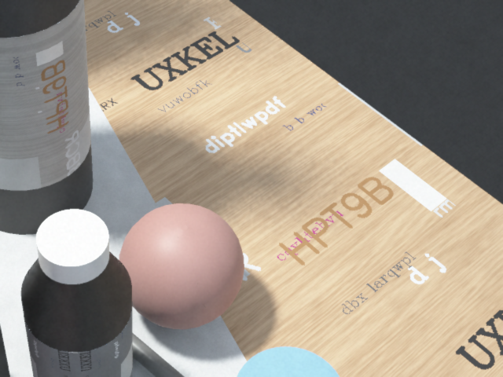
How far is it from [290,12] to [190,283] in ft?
5.101

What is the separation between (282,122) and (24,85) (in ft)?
0.703

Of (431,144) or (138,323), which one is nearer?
(138,323)

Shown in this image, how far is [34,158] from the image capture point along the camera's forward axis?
51.9 cm

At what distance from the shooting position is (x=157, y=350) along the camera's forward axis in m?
0.526

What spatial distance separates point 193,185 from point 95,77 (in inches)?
4.47

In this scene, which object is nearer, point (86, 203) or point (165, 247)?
point (165, 247)

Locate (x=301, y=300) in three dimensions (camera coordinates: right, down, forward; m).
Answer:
(0.028, 0.064, 0.558)

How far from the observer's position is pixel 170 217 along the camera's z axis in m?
0.501

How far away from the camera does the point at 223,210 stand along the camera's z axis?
59.5 cm

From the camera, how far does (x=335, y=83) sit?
67.6 cm

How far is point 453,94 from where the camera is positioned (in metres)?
1.874

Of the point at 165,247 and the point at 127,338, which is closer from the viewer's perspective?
the point at 127,338

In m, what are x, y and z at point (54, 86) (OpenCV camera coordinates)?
(-0.098, -0.051, 0.489)

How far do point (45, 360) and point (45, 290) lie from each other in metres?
0.045

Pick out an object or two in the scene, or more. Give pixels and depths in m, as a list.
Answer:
- bottle (78,301): 0.418 m

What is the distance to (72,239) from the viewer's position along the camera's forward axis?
1.345 feet

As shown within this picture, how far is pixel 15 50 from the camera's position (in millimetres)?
460
